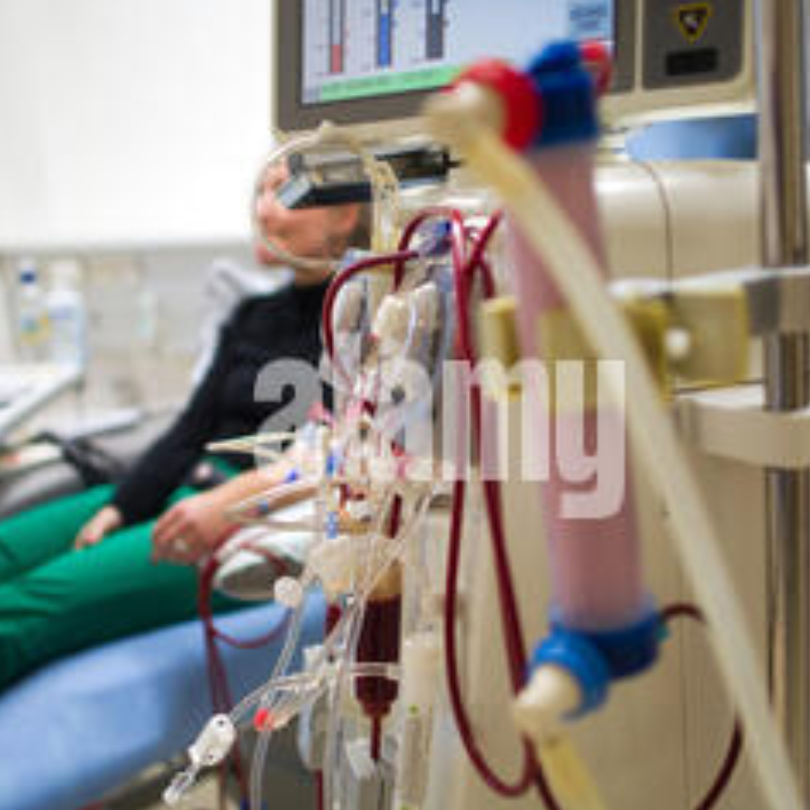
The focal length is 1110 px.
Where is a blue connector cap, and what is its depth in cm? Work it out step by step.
Position in the image: (602, 657)
Opposite edges: (533, 667), (660, 640)
Apparent size = √((660 − 533)² + (667 − 640)²) = 130 px
Actual size ≈ 6.0 cm
Distance = focal length × actual size / apparent size = 1110 × 6.0 / 130 = 51.2 cm
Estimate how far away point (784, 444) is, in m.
0.574
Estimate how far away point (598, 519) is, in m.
0.513
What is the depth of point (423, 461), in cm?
70.5
